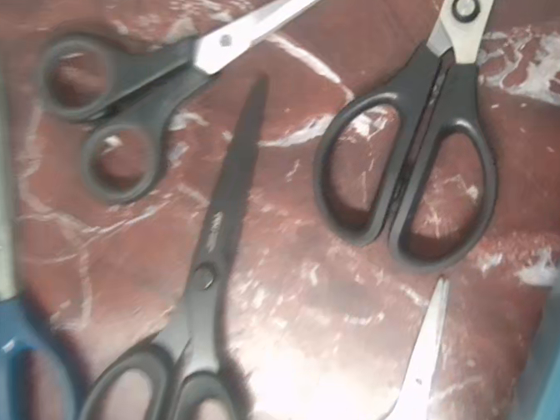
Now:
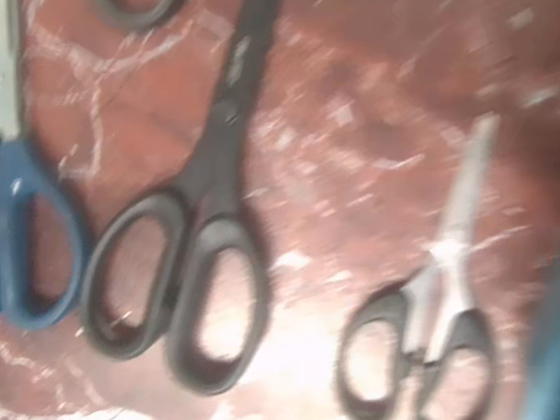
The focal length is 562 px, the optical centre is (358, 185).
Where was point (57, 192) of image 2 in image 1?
[50, 347]
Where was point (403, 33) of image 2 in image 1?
[366, 205]
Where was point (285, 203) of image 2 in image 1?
[262, 355]
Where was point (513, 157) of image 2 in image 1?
[470, 315]
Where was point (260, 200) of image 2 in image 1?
[239, 352]
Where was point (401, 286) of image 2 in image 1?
out of view
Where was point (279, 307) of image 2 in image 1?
out of view
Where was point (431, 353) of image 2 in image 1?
out of view
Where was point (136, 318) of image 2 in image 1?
out of view
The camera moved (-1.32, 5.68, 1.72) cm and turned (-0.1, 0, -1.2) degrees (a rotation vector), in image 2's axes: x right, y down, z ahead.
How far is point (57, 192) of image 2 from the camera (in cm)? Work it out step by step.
Same point in image 1: (50, 347)
Lens distortion: small, but non-square pixels can throw off triangulation
Depth by eye: about 21.6 cm
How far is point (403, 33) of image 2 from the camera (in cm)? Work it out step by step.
Same point in image 1: (366, 205)
Lens distortion: small, but non-square pixels can throw off triangulation
Depth by eye: about 20.0 cm
